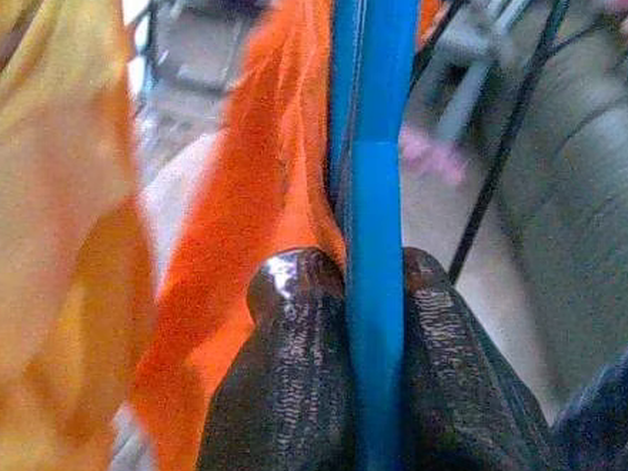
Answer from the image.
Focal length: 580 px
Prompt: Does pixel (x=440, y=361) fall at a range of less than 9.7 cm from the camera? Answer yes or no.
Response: Yes.

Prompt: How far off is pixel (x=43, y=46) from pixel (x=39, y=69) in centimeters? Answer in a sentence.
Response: They're about 0.9 cm apart.

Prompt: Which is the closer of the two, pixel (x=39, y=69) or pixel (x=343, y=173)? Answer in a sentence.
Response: Pixel (x=343, y=173) is closest.

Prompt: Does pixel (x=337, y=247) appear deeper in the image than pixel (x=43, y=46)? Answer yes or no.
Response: No.

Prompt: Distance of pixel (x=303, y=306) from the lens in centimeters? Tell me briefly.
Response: Somewhere near 7.3 cm.

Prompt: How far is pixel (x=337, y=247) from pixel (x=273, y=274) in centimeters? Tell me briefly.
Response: Best guess: 1.0 cm.

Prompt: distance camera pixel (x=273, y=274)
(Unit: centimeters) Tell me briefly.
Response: Looks like 8.1 cm.

